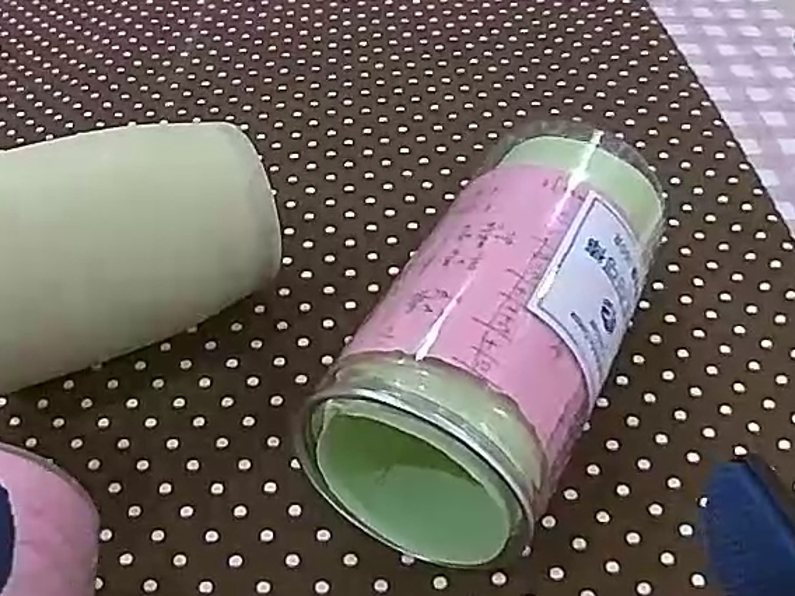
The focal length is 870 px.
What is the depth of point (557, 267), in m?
0.227
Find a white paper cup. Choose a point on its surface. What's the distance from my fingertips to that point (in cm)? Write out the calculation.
Where the fingertips would meet: at (366, 465), depth ≈ 12.9 cm
White paper cup: at (93, 249), depth ≈ 25.2 cm
Ahead = object depth - fingertip depth = 25.2 - 12.9 = 12.3 cm
Right of the fingertips ≈ -8.1 cm
Down from the fingertips ≈ -3.0 cm
Straight-line distance = √(ahead² + right² + down²) = √(12.3² + (-8.1)² + (-3.0)²) = 15.0 cm
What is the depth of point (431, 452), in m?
0.220
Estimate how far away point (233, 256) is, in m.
0.276
